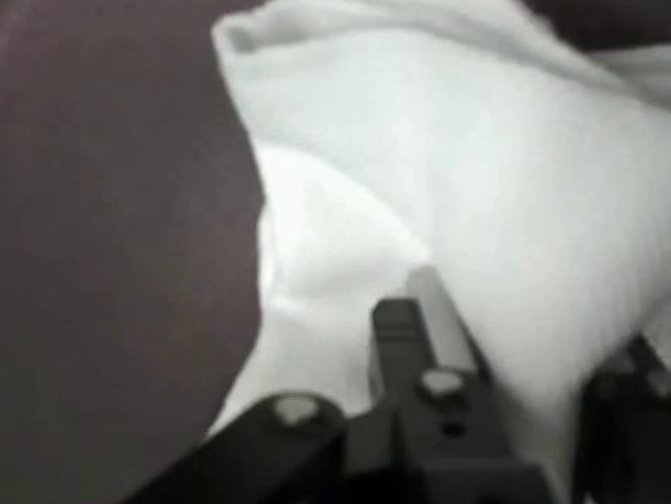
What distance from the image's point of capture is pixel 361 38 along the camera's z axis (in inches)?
6.24

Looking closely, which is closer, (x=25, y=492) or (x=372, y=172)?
(x=372, y=172)

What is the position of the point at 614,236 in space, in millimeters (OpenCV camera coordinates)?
(39, -2, 144)

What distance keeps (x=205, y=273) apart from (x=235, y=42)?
0.05m

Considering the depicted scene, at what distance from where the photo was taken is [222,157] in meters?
0.19

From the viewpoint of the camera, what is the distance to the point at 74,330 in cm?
19.8

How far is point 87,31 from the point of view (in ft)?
0.61

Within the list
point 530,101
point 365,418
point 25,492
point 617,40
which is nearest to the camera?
point 365,418

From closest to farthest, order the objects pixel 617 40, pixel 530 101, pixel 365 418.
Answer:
pixel 365 418 → pixel 530 101 → pixel 617 40

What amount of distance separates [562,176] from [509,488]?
58mm

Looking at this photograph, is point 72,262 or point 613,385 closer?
point 613,385

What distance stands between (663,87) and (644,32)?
14 mm

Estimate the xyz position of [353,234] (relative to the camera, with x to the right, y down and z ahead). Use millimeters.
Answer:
(3, -3, 171)

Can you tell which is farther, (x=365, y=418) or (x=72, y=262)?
(x=72, y=262)

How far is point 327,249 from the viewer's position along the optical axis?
0.566 feet

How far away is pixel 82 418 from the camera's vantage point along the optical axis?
20.3 cm

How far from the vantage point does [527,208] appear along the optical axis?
0.15 m

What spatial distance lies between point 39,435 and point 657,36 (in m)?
0.14

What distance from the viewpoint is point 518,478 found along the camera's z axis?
0.341ft

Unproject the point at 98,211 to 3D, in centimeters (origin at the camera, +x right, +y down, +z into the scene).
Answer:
(-4.5, -0.8, 19.2)

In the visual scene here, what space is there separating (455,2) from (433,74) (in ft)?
0.05

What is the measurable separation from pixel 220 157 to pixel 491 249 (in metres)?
0.06

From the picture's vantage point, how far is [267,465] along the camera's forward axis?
0.366 ft
